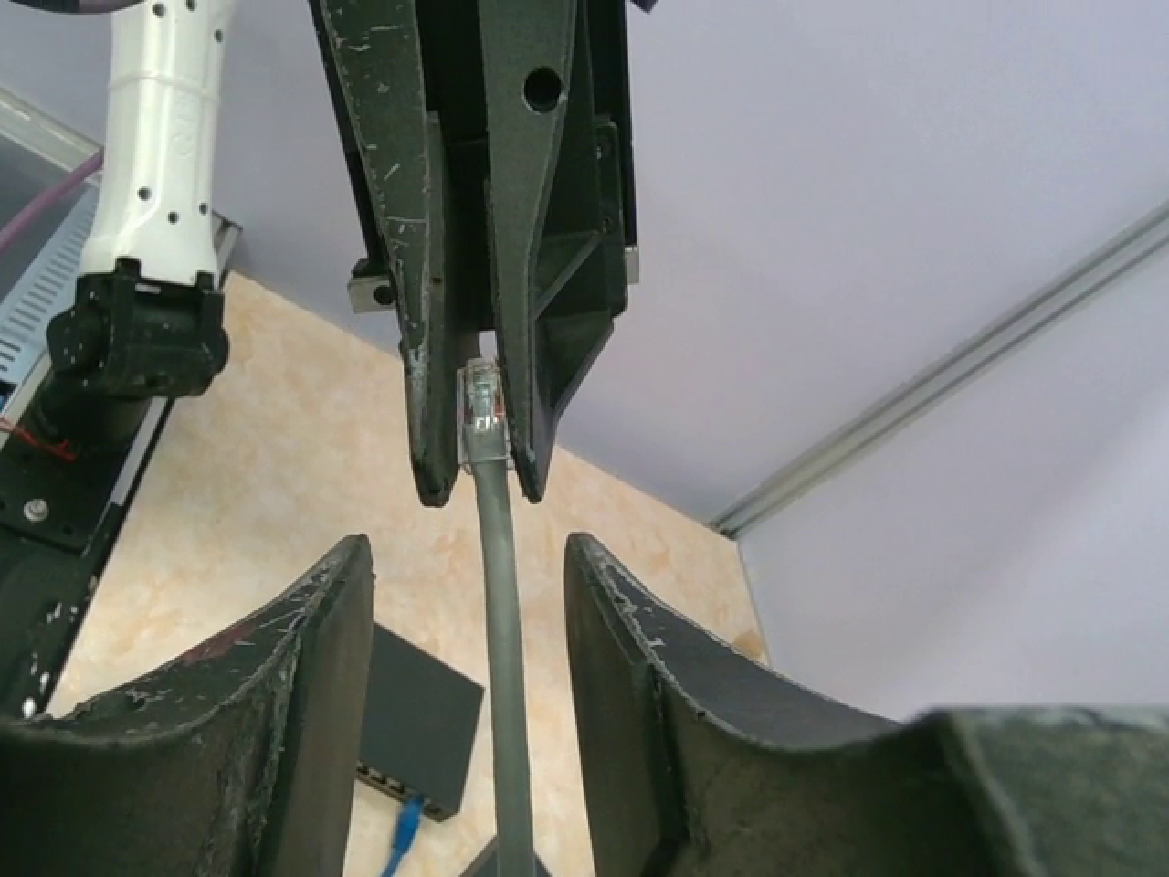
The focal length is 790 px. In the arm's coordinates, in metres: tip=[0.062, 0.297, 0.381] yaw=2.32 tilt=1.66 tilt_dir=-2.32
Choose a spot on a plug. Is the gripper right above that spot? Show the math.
Plug: at (481, 415)
Spot straight below the gripper: (470, 552)
Gap right in the image ≈ -0.009 m
Gap up in the image ≈ 0.018 m
Image right, in the arm's axes = (cos(yaw), sin(yaw)) = (cos(2.32), sin(2.32)) = (-0.681, 0.732)
Image up, in the arm's axes = (-sin(yaw), cos(yaw)) = (-0.732, -0.681)
Move = gap right · image right + gap up · image up = -0.009 · (-0.681, 0.732) + 0.018 · (-0.732, -0.681) = (-0.007, -0.019) m
Goal = tip + move = (0.062, 0.297) + (-0.007, -0.019) = (0.055, 0.278) m
Distance to move = √((-0.007)² + (-0.019)²) = 0.02025 m
Lined up (within 0.02 m)? 0.02025 ≥ 0.02, so no
